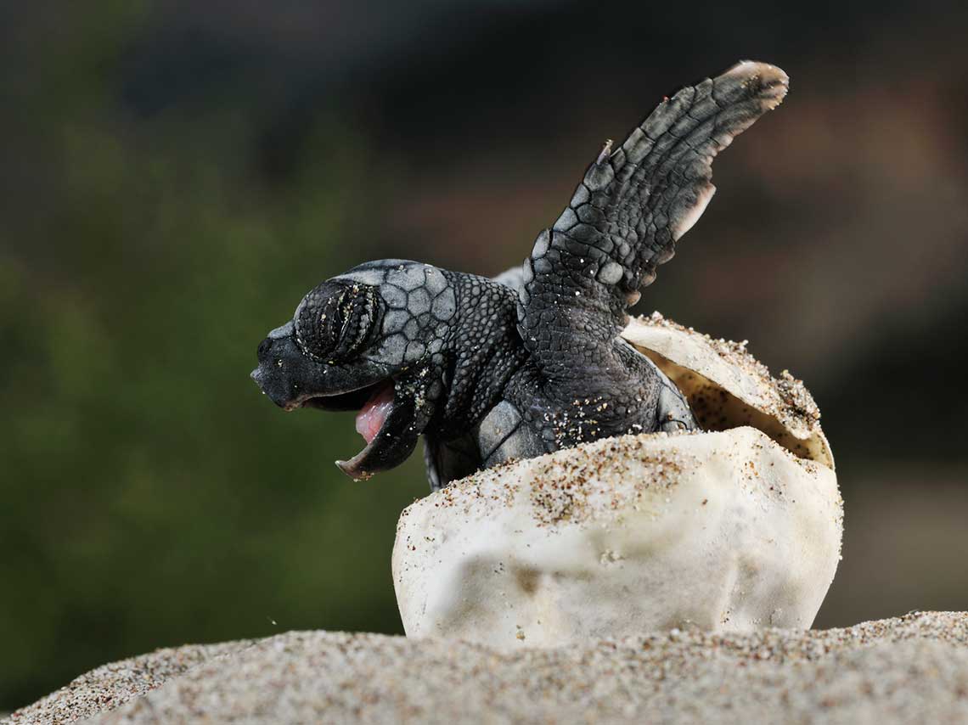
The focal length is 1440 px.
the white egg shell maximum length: 0.04 m
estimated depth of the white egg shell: 0.12 m
